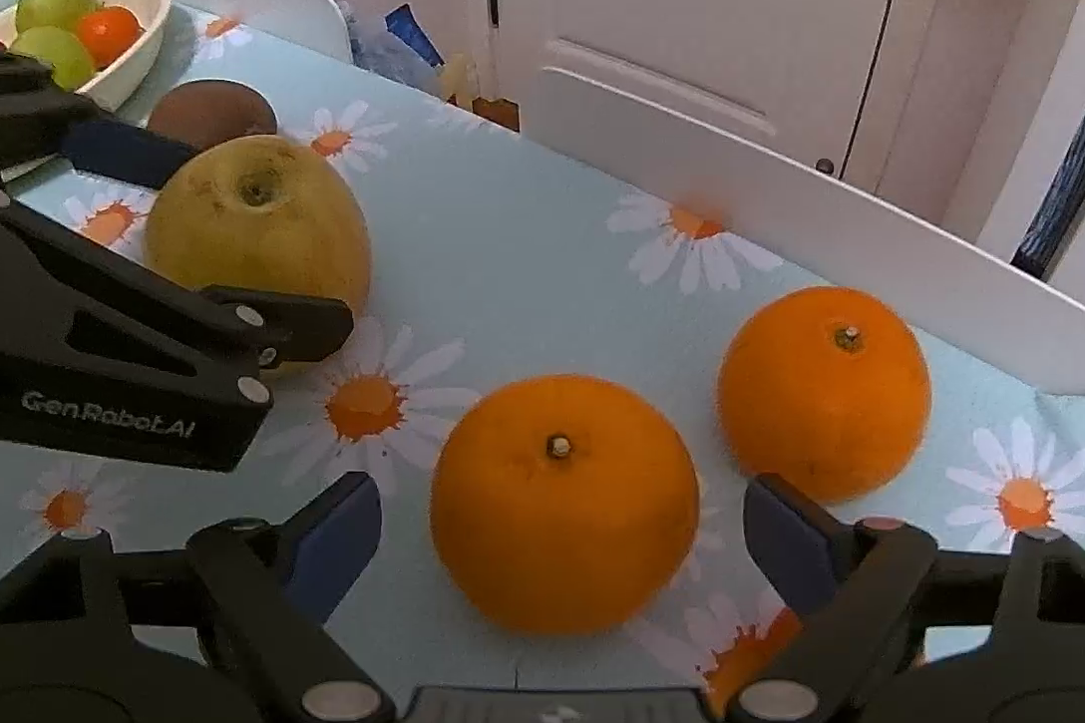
Measured side to side, is the orange fruit seen at <565, 504> larger than 8 centimetres? No
distance from camera to the orange fruit seen at <565, 504>? [cm] No need to be exact. Write numbers in words. Fourteen centimetres
